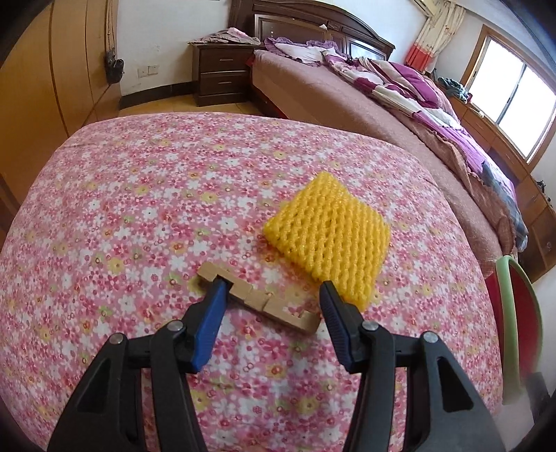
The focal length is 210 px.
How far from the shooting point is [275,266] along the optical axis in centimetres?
13.5

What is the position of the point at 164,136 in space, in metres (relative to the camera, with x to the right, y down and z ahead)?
(-0.121, -0.102, 0.195)

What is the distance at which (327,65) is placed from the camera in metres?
1.236

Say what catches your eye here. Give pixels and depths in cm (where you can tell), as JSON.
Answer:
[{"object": "yellow foam net", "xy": [328, 235]}, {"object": "floral tablecloth", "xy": [139, 209], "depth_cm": 13.9}, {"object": "notched wooden block", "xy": [259, 301], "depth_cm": 11.5}]

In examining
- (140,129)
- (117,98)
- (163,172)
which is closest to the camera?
(163,172)

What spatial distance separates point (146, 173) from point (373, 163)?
0.824 feet

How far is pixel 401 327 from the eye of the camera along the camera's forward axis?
12.3 cm

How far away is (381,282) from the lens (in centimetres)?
14.2

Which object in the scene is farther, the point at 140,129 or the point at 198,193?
the point at 140,129

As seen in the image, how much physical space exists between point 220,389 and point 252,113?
160.3 cm

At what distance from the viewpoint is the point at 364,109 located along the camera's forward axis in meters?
0.724

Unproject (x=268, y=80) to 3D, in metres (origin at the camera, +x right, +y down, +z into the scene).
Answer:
(-0.047, -0.966, 1.138)

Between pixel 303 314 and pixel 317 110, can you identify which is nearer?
pixel 303 314

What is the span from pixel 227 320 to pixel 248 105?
170.3 cm

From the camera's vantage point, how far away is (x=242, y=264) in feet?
0.433

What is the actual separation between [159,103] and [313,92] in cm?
129.6

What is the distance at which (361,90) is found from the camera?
0.926m

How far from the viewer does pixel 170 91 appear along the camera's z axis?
1.373 metres
